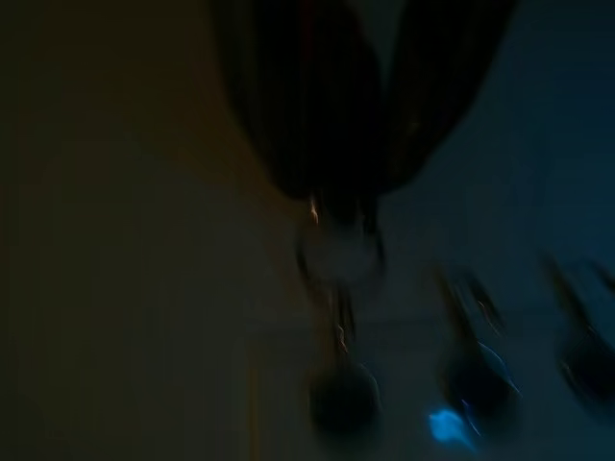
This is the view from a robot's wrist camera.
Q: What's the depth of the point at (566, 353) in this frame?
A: 10 cm
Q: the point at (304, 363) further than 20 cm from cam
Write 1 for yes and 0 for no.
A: 0
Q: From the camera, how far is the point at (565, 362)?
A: 10 cm
